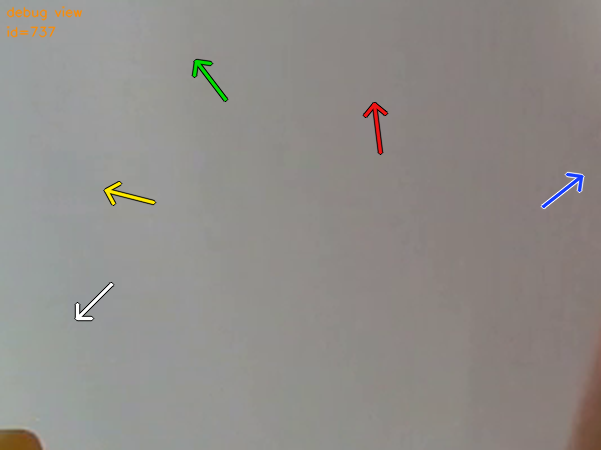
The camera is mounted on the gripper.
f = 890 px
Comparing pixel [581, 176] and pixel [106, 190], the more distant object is pixel [106, 190].
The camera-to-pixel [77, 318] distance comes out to 23 centimetres.
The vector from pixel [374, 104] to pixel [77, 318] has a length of 11 centimetres.
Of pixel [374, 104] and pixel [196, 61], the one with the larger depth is pixel [196, 61].
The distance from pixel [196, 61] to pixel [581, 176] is 8 centimetres.
